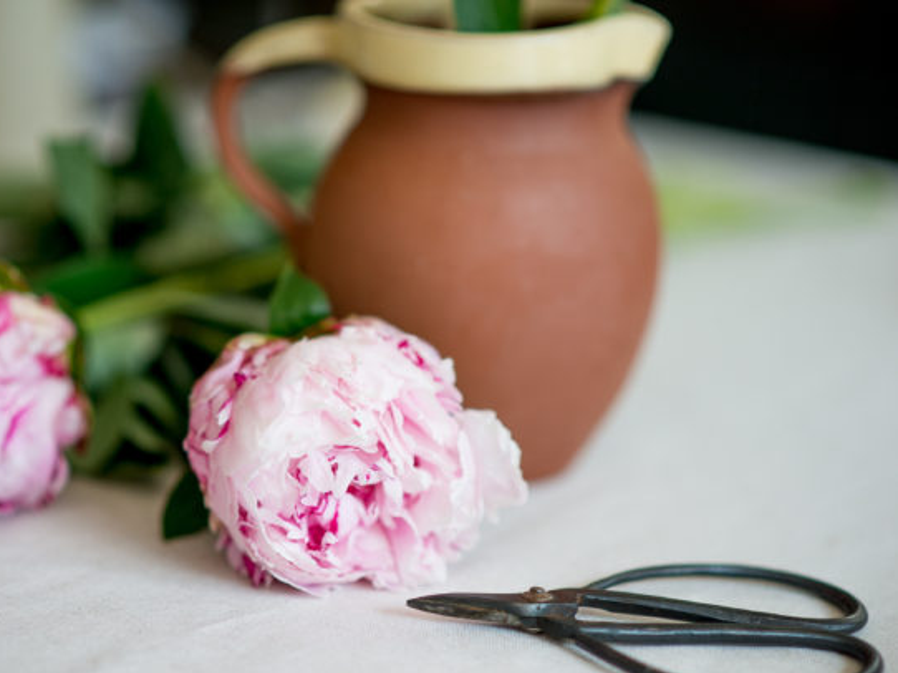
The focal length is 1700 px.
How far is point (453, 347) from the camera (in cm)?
59.2
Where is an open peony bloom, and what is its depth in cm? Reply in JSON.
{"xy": [347, 458], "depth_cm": 52.5}
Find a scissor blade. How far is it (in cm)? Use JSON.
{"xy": [481, 607], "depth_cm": 52.4}
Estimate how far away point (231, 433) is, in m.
0.52
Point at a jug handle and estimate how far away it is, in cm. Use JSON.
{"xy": [229, 95], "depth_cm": 65.7}
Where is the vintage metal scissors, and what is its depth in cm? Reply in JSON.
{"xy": [683, 630], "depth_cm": 51.8}
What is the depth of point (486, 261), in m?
0.58
